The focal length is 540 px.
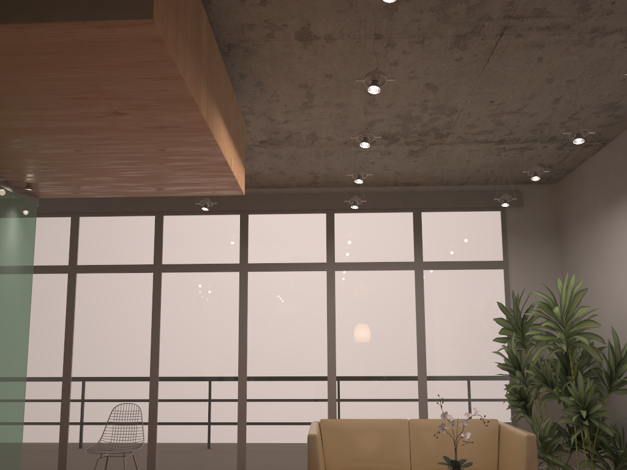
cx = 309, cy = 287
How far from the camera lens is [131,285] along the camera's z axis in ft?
20.9

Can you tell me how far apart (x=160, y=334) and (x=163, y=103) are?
4054 mm

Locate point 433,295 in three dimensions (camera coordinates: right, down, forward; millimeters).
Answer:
(1428, 97, 6212)

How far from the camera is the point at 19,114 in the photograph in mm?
2731

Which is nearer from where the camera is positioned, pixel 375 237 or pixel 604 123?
pixel 604 123

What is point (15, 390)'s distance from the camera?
3829mm

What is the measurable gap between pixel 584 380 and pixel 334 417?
8.50ft

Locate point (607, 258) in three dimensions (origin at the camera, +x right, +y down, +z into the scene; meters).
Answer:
(2.85, -0.28, 5.18)

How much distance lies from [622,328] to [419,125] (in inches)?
103

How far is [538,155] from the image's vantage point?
17.8 ft

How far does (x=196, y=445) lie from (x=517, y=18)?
5.10 metres

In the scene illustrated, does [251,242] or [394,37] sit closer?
[394,37]

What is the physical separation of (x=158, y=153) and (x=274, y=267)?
3.14 meters

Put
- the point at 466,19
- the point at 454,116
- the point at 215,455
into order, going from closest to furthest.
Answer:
the point at 466,19 < the point at 454,116 < the point at 215,455

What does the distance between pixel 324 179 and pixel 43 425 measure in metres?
4.27

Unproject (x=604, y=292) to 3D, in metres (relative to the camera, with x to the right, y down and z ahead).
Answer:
(2.86, 0.05, 5.24)

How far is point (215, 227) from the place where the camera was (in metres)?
6.41

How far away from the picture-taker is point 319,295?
626cm

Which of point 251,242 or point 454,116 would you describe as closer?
point 454,116

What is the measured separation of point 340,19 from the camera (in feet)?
10.6

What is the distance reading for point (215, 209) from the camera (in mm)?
6395

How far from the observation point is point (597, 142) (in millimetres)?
5099

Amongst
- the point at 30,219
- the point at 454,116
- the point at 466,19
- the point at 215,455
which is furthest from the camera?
the point at 215,455
